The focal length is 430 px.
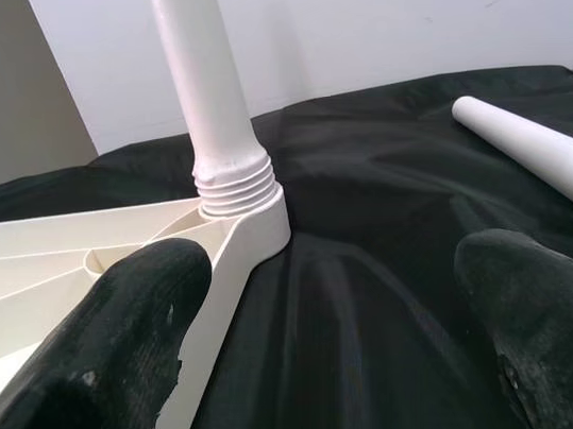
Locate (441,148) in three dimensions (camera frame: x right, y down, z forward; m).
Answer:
(0.115, -0.049, 0.314)

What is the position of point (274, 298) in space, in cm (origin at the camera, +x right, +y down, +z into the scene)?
(-0.6, 4.2, 21.4)

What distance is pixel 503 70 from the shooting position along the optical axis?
0.41 metres

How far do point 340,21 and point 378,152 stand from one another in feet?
0.54

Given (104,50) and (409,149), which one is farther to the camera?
(104,50)

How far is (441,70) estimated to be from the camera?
420 mm

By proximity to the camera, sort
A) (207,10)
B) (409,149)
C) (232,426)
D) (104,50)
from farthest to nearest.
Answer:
(104,50) > (409,149) > (207,10) > (232,426)

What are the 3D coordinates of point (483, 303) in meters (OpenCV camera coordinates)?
(0.041, 0.019, 0.089)

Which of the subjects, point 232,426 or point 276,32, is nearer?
point 232,426

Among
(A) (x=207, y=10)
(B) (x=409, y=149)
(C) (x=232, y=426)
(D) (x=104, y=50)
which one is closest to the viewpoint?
(C) (x=232, y=426)

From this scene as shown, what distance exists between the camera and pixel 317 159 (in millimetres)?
338

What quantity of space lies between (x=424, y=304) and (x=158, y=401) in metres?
0.13

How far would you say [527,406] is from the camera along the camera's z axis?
7.3cm

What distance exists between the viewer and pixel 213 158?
23.3 centimetres

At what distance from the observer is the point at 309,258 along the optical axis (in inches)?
9.47

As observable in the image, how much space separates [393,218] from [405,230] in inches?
0.61

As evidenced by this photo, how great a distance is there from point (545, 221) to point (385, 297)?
97mm

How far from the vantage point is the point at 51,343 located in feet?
0.21

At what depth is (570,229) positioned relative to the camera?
0.669ft

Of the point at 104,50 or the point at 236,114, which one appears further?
the point at 104,50

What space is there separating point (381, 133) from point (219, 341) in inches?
10.01

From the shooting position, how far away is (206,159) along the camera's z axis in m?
0.23

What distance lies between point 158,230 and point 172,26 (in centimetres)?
11.9
